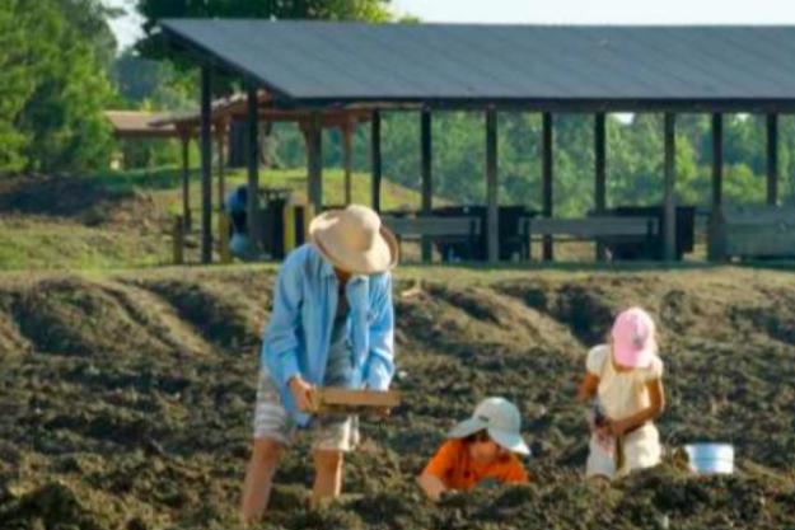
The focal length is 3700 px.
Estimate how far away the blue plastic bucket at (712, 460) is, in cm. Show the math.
Edges: (683, 450), (734, 450)
Physical span ≈ 24.9 cm
Apparent span = 734 − 683 = 51 px
Distance = focal length × physical span / apparent span = 3700 × 24.9 / 51 = 1806.5 cm
